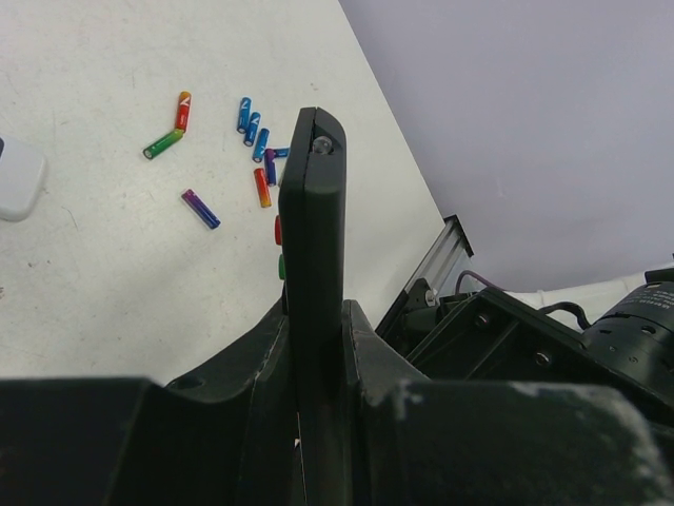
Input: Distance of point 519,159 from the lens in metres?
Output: 0.698
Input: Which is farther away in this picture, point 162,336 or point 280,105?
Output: point 280,105
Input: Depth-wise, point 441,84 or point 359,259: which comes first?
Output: point 359,259
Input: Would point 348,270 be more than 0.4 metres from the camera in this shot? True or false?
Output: true
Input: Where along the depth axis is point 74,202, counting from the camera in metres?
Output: 0.313
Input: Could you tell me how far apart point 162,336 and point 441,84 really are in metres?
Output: 0.601
